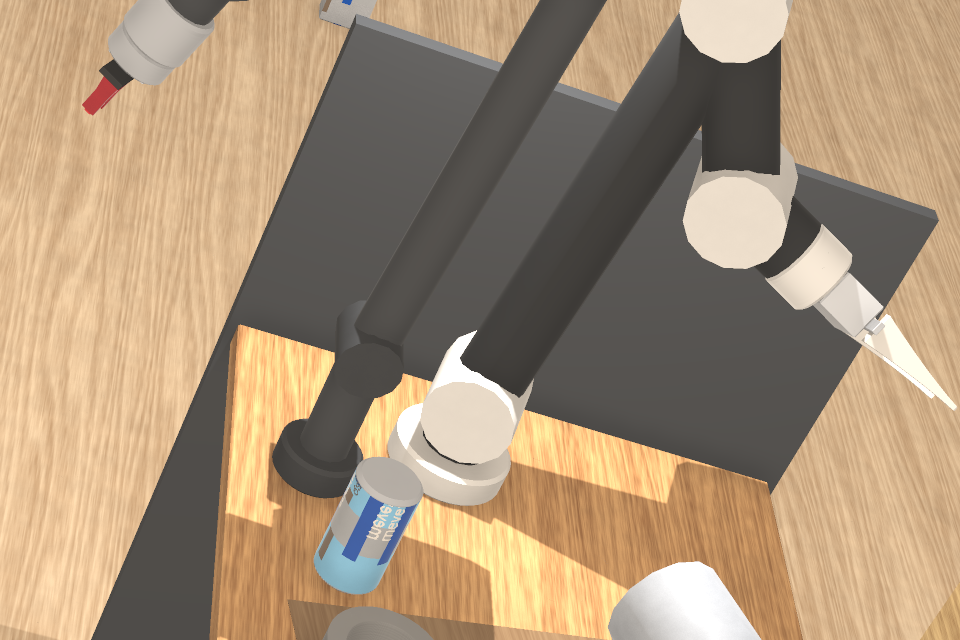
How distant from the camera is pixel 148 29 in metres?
1.996

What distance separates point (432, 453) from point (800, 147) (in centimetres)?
317.3

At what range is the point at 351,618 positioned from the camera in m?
2.092

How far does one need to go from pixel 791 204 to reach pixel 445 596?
0.496 metres

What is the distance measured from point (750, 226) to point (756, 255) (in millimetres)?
30

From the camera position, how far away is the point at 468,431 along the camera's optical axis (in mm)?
2320

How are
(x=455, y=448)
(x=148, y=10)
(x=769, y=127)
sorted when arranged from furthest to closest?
(x=455, y=448)
(x=769, y=127)
(x=148, y=10)

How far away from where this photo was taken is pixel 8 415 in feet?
11.652

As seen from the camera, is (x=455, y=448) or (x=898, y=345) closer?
(x=898, y=345)

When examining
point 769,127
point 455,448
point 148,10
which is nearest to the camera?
point 148,10

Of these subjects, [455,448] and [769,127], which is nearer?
[769,127]

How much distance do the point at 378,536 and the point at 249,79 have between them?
2.606m

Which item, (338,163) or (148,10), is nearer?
(148,10)

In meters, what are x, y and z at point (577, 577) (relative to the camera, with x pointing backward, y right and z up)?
(-2.350, 0.098, -0.258)

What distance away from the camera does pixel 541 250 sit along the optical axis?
2237 millimetres

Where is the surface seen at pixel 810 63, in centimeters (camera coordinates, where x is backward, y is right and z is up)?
(-579.0, 81.5, 63.2)

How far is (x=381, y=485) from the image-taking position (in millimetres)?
2137

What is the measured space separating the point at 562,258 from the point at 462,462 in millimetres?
251

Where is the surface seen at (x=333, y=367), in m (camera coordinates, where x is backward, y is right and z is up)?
(-2.242, -0.140, -0.045)

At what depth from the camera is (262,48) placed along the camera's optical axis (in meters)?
4.760

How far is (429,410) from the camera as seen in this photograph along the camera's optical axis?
2.318 m

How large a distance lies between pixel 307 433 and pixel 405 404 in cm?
21.3

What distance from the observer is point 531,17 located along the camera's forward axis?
2034 millimetres
